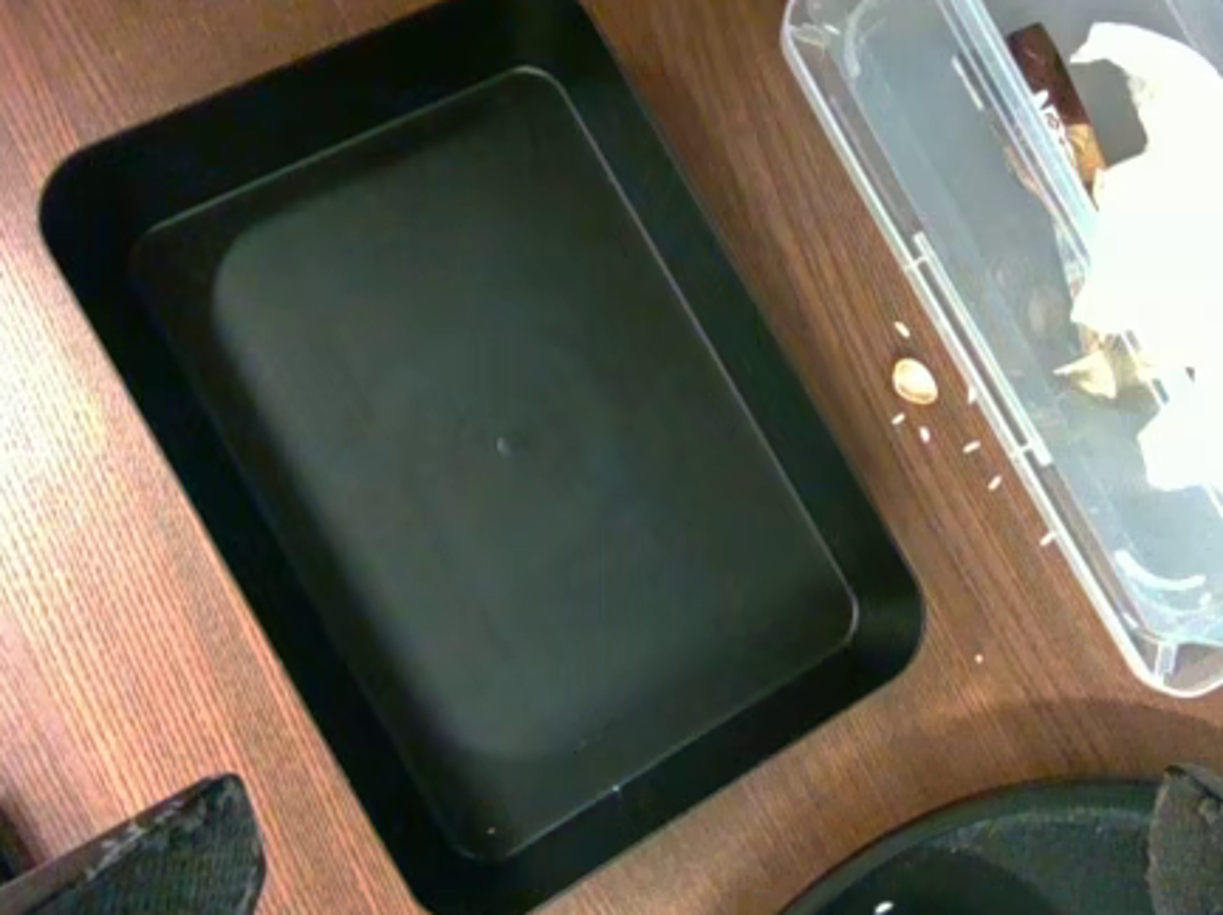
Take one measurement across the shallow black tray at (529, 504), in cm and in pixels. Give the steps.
Real size: about 28.0 cm
Opposite edges: (287, 69), (697, 798)
Size in pixels = sqrt((697 - 287)^2 + (798 - 69)^2) = 836 px
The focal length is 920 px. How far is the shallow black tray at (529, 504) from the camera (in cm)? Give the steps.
Depth = focal length * real size / size in pixels = 920 * 28.0 / 836 = 30.8 cm
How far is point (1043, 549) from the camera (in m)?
0.37
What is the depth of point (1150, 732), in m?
0.37
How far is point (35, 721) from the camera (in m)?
0.29
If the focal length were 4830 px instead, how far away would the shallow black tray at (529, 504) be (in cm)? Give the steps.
Depth = focal length * real size / size in pixels = 4830 * 28.0 / 836 = 161.8 cm
